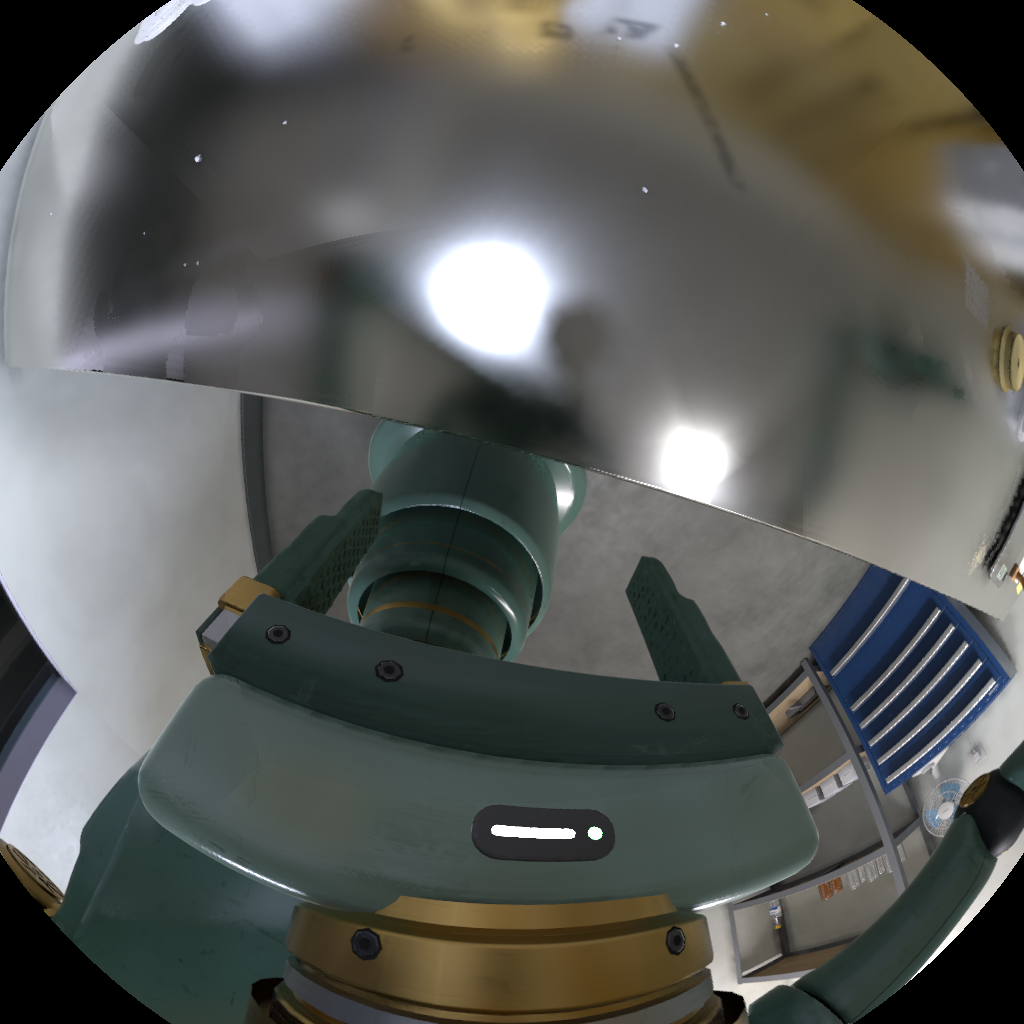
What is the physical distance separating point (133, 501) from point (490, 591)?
31.04 inches

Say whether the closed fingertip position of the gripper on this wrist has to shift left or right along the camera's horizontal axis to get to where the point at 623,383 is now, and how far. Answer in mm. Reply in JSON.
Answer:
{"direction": "right", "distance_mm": 52}

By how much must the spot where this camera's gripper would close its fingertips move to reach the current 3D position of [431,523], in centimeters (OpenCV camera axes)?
(-9.7, 0.0, 29.0)

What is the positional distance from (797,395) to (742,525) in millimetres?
1088

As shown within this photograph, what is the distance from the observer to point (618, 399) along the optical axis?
0.164 metres

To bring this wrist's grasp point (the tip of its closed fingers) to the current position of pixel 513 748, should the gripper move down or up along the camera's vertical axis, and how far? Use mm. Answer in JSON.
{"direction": "down", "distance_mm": 21}

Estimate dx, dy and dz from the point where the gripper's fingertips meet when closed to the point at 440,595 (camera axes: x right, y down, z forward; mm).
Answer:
(-77, 76, 238)

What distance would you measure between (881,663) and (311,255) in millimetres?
1996

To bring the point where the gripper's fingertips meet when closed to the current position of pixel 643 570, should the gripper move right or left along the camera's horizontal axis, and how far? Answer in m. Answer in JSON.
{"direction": "right", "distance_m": 0.055}

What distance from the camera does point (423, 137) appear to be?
0.340 ft

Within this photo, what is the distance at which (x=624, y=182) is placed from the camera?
11.3cm

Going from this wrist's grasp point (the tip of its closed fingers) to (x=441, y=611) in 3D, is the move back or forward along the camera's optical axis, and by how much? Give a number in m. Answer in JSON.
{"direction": "forward", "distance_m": 0.220}

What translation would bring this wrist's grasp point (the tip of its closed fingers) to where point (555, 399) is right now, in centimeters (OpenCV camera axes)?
(2.0, -6.6, 1.4)

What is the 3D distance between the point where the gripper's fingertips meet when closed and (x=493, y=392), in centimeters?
7.1

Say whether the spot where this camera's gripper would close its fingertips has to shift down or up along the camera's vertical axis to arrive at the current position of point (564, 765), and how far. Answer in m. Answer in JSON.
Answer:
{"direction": "down", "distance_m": 0.024}

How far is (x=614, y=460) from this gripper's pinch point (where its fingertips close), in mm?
70

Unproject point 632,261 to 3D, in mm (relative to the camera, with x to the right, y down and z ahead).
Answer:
(53, -111, 132)

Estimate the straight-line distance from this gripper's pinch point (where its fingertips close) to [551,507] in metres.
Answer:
0.444

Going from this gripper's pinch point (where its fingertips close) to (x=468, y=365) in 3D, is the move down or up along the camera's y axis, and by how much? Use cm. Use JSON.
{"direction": "up", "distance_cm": 8.1}

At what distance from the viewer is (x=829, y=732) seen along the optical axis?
132.5cm
